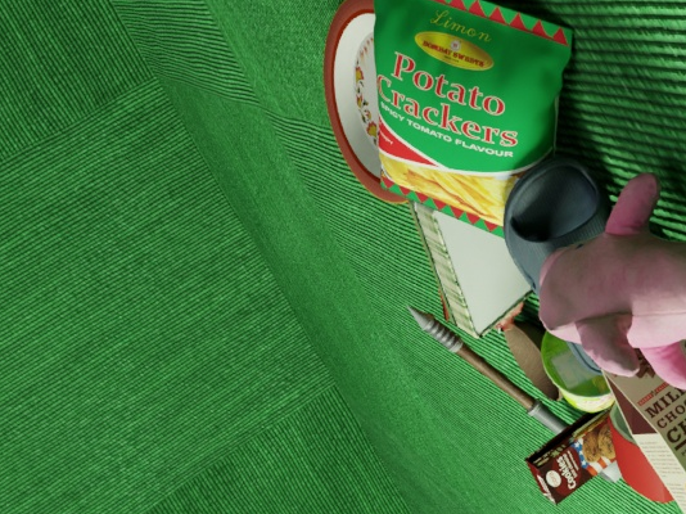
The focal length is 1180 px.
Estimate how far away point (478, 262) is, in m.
1.239
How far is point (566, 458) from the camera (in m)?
1.270
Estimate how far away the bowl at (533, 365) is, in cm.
146.2
